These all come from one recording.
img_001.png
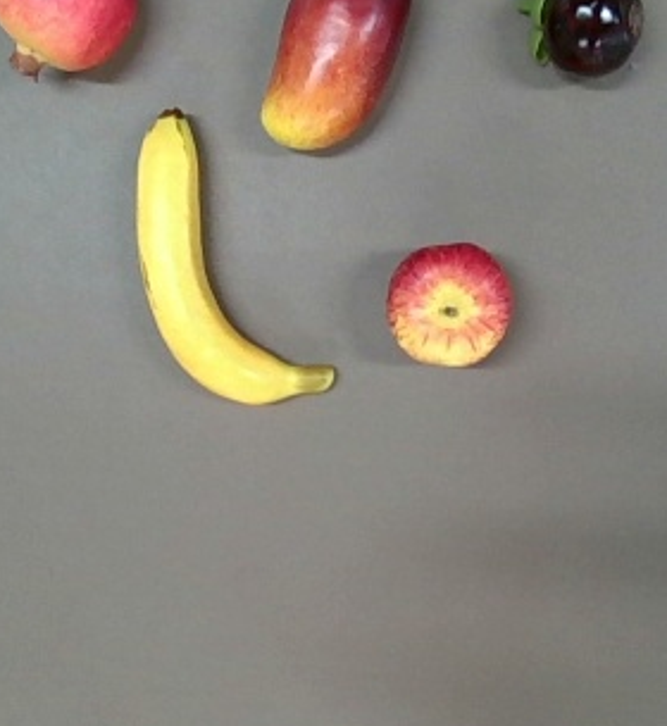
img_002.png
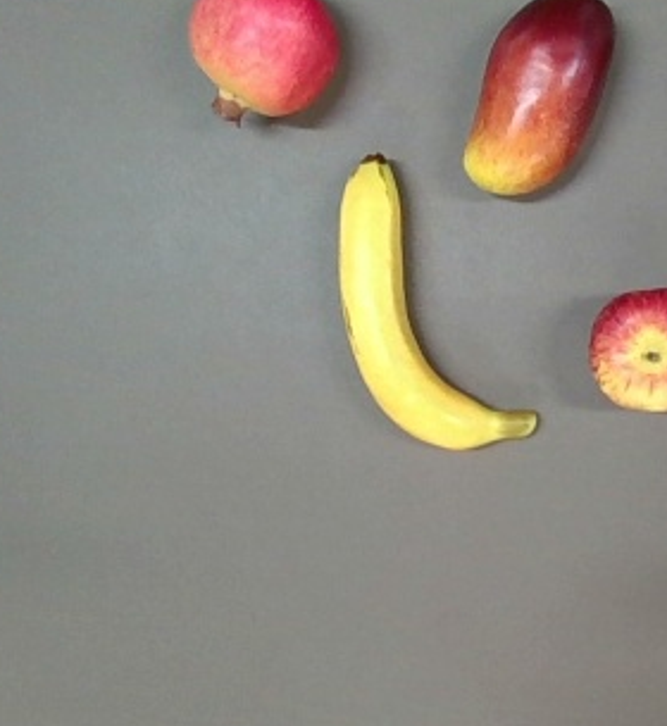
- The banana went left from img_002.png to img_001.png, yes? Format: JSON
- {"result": "yes"}
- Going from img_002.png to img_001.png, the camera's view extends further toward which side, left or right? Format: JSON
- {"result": "right"}
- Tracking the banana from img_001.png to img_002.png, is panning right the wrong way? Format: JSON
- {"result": "no"}
